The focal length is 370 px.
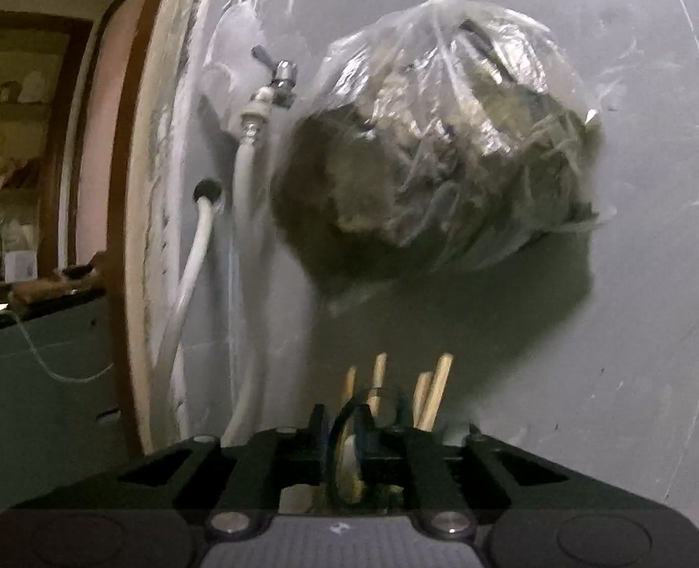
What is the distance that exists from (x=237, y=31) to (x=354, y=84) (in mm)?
341

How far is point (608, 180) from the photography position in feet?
0.905

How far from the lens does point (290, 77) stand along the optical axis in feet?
1.299

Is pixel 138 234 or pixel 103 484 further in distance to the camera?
pixel 138 234

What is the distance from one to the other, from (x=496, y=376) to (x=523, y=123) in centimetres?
24.3

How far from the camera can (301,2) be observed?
45.7cm

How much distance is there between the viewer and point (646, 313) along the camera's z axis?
260mm

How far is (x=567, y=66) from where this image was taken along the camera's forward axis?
0.684ft

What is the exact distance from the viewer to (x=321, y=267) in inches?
11.20

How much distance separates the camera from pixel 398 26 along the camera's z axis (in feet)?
0.838

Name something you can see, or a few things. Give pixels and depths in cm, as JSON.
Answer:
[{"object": "tap", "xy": [281, 82], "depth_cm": 39.6}]

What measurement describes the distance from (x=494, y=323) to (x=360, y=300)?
13.5 cm

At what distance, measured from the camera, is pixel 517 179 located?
0.213 meters

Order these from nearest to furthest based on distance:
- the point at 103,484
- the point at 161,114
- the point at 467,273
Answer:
the point at 103,484 → the point at 467,273 → the point at 161,114

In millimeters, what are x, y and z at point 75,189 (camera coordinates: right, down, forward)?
(-1115, -422, 1214)

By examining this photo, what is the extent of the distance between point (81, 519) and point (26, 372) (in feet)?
2.729

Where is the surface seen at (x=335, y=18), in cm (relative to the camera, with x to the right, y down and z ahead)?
(-1.7, -36.9, 42.6)

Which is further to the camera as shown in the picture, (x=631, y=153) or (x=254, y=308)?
(x=254, y=308)
